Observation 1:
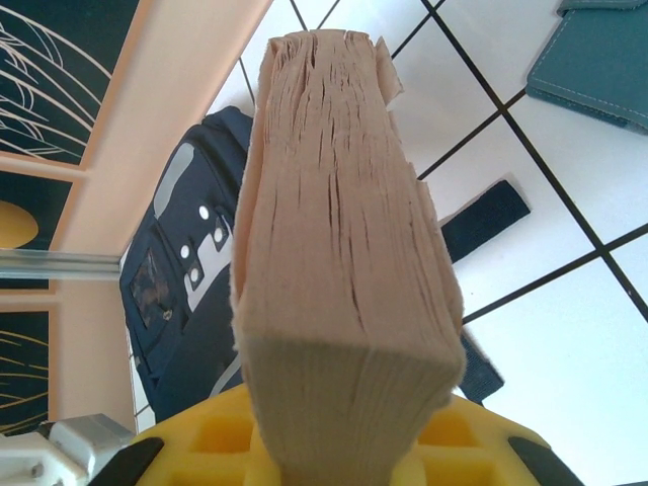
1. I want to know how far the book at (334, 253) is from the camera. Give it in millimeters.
56 millimetres.
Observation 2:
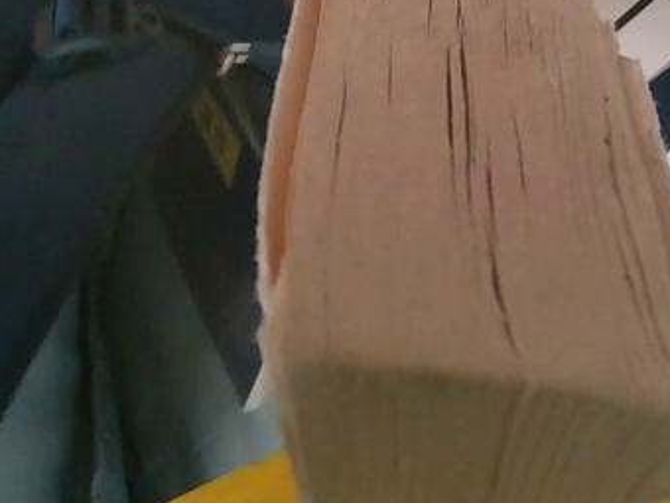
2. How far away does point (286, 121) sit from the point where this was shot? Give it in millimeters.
62 millimetres.
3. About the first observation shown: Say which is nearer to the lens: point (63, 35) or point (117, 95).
Point (63, 35).
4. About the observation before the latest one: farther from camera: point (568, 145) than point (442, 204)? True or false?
False.
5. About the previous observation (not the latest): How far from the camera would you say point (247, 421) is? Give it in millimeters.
68 millimetres.
